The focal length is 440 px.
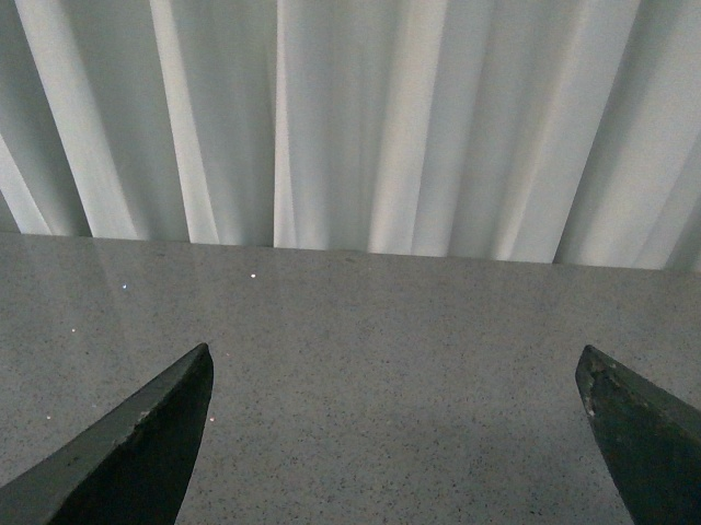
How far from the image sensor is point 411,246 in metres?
0.686

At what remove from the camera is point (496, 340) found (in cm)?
52.2

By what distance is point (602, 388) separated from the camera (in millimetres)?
90

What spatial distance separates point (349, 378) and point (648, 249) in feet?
1.714

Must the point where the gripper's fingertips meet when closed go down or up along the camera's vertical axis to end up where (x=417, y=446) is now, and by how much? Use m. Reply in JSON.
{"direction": "down", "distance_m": 0.139}

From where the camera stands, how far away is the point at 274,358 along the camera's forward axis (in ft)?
1.582

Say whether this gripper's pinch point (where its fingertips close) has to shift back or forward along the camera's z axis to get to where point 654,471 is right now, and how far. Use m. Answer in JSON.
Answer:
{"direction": "back", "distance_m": 0.024}

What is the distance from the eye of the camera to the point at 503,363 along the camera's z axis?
1.598ft

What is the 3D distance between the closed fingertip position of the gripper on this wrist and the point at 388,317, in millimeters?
454

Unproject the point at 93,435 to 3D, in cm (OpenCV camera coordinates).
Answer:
(-4.1, 2.7, 6.9)

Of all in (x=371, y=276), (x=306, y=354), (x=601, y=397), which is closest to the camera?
(x=601, y=397)

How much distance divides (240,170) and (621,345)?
55.0 cm

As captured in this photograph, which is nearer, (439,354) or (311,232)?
(439,354)

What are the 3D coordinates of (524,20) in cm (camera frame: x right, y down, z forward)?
(20.5, -29.3, 50.9)

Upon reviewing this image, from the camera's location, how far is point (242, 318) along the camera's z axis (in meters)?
0.538

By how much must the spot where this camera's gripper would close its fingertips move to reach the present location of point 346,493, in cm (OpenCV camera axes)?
(-1.2, 16.0, 24.9)

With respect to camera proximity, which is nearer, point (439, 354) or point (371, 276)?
point (439, 354)

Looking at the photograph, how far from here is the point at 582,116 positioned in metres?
0.545

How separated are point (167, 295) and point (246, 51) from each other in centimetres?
32.9

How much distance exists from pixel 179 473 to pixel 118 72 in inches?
24.31

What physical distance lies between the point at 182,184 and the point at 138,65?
0.523ft

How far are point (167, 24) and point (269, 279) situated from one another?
0.331 metres

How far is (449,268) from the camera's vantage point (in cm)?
66.3

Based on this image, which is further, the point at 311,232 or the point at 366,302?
the point at 311,232

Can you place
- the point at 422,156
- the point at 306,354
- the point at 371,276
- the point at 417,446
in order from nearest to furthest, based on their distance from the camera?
1. the point at 417,446
2. the point at 306,354
3. the point at 422,156
4. the point at 371,276

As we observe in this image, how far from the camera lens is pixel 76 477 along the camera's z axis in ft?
0.200

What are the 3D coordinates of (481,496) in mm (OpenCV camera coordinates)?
(107, 185, 353)
